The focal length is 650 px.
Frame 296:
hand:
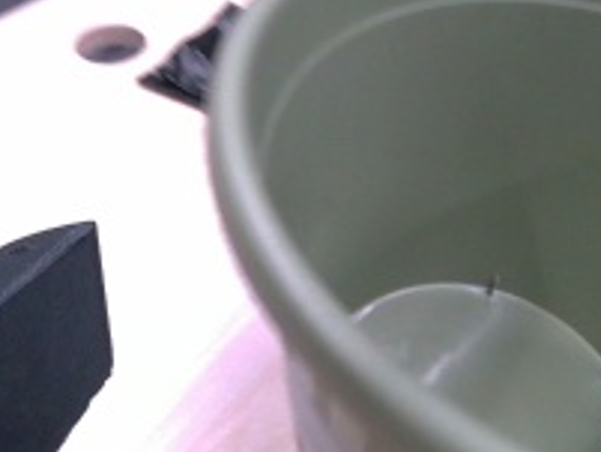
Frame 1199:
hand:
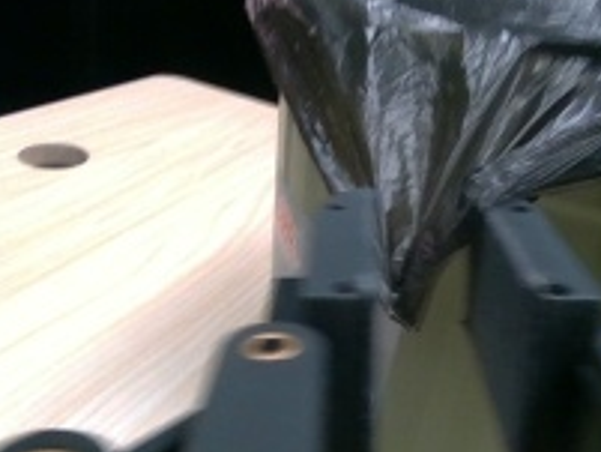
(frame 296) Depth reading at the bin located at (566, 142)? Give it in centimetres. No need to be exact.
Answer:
24
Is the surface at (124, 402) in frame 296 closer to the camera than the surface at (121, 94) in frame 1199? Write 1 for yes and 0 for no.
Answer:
1
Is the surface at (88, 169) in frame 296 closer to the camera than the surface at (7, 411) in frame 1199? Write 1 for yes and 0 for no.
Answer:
0
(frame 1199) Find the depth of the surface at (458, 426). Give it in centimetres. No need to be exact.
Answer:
18
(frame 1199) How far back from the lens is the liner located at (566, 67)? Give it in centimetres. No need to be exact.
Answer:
12
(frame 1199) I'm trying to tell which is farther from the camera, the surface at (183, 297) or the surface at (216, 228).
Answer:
surface at (216, 228)
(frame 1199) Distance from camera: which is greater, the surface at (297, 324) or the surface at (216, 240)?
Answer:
surface at (216, 240)
